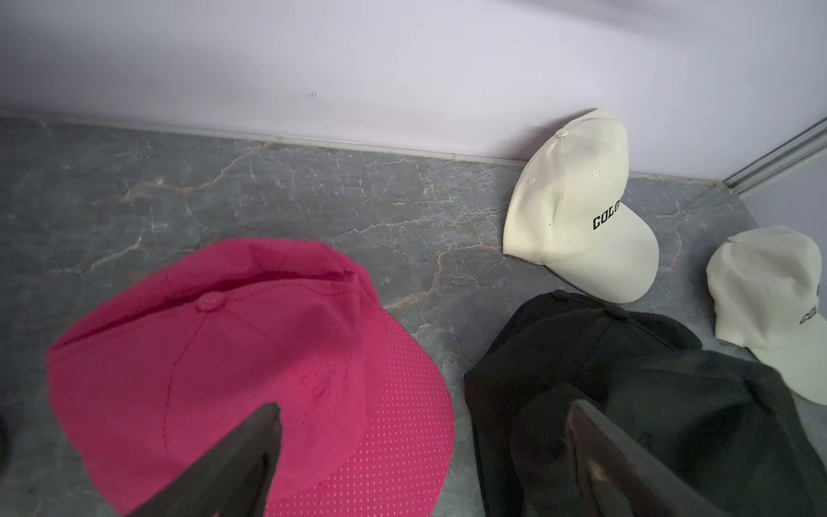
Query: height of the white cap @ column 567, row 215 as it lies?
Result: 0.09 m
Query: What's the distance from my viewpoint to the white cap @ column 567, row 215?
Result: 0.33 m
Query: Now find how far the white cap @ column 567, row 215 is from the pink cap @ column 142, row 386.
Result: 0.38 m
